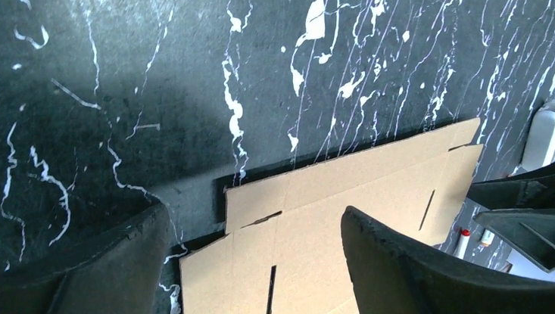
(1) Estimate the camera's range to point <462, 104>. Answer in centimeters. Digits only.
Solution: 30
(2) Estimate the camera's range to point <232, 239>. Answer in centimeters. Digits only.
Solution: 18
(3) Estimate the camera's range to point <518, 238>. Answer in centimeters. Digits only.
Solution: 33
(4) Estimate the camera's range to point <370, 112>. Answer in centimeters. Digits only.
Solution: 22
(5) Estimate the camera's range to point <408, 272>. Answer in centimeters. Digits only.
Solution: 8
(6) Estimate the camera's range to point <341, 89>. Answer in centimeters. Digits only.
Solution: 19
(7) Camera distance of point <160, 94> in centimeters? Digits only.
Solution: 13
